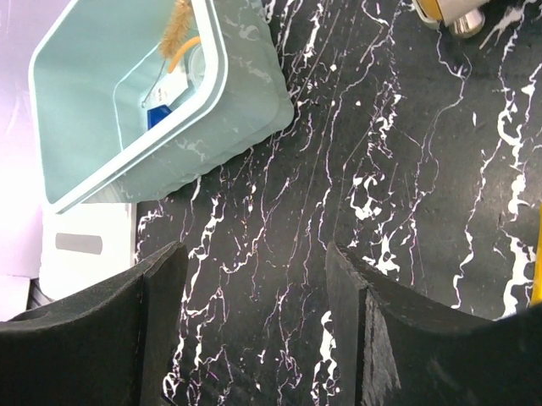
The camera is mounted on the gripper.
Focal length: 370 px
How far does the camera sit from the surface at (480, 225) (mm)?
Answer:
282 mm
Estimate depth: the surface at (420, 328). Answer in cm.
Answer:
5.5 cm
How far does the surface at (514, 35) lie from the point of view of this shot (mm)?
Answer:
275 mm
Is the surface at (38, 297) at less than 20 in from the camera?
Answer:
no
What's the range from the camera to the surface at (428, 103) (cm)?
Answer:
31.1 cm
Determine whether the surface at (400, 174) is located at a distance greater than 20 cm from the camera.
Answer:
yes
